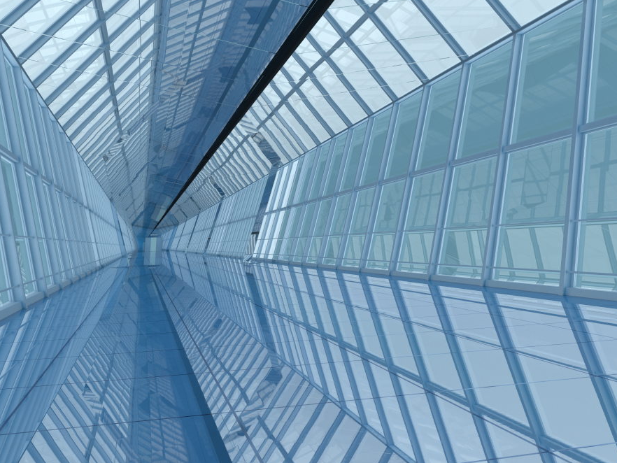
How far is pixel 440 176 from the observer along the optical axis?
3681cm

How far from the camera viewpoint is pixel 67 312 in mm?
7906

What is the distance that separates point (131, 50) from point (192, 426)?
841 cm

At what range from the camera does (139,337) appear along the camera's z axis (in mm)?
5671

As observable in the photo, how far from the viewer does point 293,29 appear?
8.14 m

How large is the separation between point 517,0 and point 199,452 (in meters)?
8.09

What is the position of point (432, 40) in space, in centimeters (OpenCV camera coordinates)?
(221, -325, 1004)

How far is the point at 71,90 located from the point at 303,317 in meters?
9.81

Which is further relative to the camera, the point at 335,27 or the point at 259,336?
the point at 335,27

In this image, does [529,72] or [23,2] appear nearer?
[23,2]

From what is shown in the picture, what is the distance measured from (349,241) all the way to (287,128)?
679 inches

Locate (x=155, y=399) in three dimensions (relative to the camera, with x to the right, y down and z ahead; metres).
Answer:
(-0.78, 0.81, 3.45)

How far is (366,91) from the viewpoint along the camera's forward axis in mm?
13954

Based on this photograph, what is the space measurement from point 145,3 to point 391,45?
4.21m

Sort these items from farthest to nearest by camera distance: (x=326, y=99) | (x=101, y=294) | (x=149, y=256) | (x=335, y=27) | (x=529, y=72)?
(x=149, y=256), (x=529, y=72), (x=326, y=99), (x=101, y=294), (x=335, y=27)

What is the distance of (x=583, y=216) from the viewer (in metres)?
43.7

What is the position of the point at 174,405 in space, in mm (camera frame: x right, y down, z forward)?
(-657, 805, 3325)

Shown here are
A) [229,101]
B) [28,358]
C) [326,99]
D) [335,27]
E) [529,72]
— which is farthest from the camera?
[529,72]

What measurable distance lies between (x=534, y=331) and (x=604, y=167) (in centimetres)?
4501

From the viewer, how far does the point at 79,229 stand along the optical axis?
20.0 meters

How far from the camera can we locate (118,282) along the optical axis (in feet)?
46.3

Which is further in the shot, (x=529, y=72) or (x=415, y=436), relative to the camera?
(x=529, y=72)

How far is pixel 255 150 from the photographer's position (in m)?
21.1
